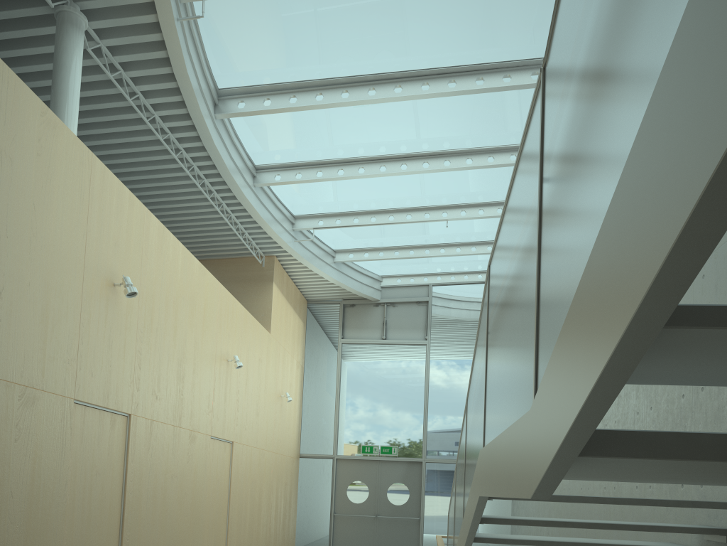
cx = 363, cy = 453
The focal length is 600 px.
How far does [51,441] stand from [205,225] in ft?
19.8

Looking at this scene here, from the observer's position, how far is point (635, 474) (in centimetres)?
224

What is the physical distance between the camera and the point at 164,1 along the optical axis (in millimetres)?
4908

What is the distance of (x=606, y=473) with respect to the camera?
7.50ft

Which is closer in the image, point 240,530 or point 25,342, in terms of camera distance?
point 25,342

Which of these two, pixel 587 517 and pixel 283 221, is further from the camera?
pixel 283 221

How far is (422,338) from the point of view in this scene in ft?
44.3

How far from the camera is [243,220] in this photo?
365 inches

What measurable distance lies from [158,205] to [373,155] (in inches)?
125

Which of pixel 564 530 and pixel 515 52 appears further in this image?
pixel 564 530

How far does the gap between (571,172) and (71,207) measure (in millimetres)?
4588

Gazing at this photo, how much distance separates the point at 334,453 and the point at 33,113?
964cm

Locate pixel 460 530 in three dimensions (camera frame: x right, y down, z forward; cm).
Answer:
(81, 64, 505)

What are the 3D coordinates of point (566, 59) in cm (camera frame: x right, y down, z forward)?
(48, -94, 143)

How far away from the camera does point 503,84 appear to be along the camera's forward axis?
21.8 feet

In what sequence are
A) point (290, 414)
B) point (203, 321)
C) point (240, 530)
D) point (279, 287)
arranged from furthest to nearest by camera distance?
point (290, 414) > point (279, 287) > point (240, 530) > point (203, 321)

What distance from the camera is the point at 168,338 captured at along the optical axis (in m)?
6.59

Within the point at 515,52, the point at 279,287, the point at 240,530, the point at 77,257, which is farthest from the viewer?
the point at 279,287

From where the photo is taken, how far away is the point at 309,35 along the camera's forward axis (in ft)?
19.9

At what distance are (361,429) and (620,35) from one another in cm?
1247

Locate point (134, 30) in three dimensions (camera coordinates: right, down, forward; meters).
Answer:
(-2.03, -3.74, 5.34)

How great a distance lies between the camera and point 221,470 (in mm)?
8538

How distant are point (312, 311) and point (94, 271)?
8881 mm
